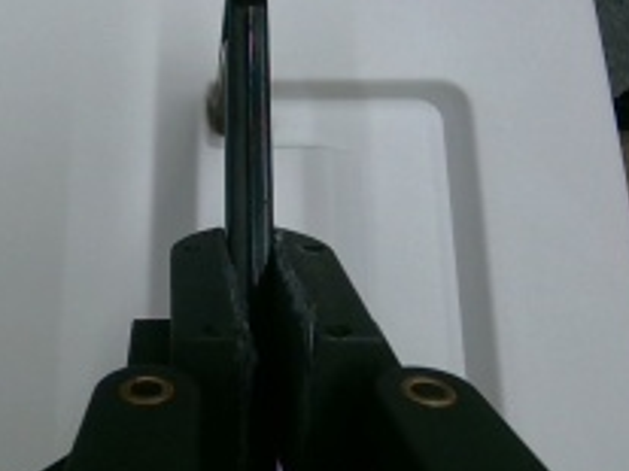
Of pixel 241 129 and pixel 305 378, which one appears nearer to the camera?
pixel 305 378

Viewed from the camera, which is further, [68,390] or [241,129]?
[68,390]

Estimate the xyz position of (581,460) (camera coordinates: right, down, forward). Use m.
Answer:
(0.068, 0.059, 0.188)

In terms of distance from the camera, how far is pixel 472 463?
0.07m

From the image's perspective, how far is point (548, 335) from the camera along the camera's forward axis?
0.651 ft

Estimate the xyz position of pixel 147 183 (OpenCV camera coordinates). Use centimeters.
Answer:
(-5.1, -1.6, 19.7)

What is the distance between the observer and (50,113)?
19.9cm

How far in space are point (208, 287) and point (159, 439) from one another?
2.9cm

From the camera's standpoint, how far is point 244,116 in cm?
11.5

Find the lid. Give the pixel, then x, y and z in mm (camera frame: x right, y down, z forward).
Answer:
(1, 180), at (-97, -17, 191)

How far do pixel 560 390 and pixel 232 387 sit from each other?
0.14 metres

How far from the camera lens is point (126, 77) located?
0.20m

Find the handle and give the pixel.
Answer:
(244, 104)

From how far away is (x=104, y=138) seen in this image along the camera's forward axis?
199 millimetres

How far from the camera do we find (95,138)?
199 millimetres

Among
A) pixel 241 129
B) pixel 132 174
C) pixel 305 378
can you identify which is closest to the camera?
pixel 305 378

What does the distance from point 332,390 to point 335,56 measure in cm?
15.7

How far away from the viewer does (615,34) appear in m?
1.16

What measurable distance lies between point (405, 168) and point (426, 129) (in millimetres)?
15
